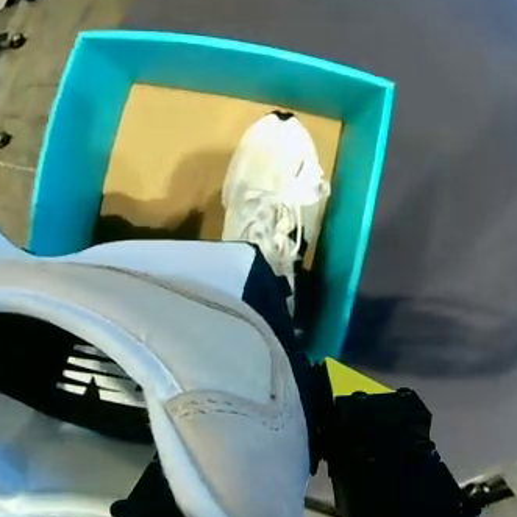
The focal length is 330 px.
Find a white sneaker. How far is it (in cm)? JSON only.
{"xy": [277, 191], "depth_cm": 30.7}
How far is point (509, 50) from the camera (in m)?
0.430
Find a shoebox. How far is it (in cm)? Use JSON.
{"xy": [155, 108], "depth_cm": 35.9}
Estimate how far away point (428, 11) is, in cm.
40.3
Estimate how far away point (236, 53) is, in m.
0.250
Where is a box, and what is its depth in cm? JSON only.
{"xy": [110, 61], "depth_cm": 27.9}
